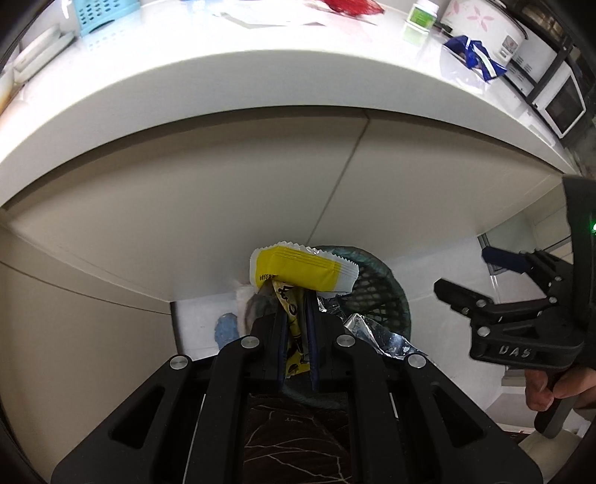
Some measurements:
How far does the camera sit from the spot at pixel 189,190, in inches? Around 7.7 in.
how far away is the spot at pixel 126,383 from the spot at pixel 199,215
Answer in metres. Around 0.444 m.
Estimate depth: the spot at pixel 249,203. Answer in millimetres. Around 249 mm.
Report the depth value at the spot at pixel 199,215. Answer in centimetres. Around 24.5 cm.
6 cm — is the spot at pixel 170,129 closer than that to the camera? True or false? False.
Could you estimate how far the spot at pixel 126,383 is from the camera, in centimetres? Around 33.3 cm.
